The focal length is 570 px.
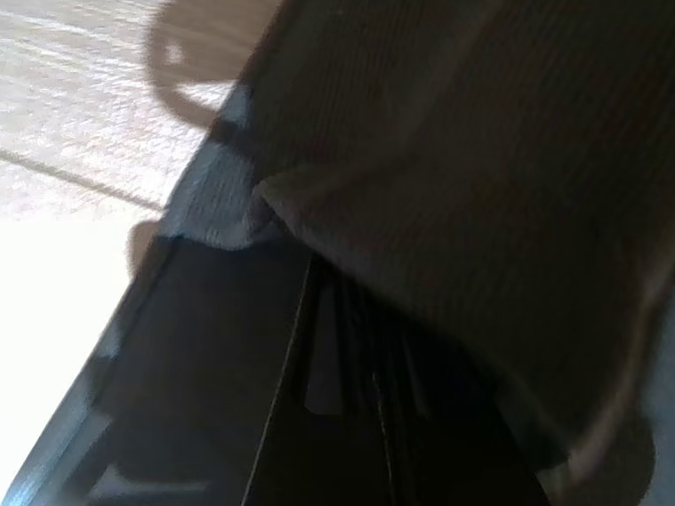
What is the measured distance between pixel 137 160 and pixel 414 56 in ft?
0.23

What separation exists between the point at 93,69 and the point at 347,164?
0.07 metres

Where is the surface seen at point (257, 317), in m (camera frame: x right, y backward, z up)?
(-0.021, -0.145, -0.016)

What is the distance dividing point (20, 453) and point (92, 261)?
58 millimetres

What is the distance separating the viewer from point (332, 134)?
5.20 inches

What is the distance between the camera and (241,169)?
0.13 metres

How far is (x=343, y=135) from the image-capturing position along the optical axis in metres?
0.13

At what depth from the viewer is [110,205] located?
14.4cm

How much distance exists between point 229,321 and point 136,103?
0.192 feet

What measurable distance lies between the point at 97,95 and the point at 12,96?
2.0 centimetres

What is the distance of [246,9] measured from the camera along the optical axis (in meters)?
0.13

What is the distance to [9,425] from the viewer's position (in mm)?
151

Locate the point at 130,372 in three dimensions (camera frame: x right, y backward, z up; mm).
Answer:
(-54, -146, -31)

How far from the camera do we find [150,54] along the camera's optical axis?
0.14m

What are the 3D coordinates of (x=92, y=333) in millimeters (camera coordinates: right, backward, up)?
(-64, -148, -21)

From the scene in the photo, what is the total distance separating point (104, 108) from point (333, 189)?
6.0 centimetres

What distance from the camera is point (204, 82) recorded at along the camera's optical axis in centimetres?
13.7

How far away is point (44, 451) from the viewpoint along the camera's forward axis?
15.2cm
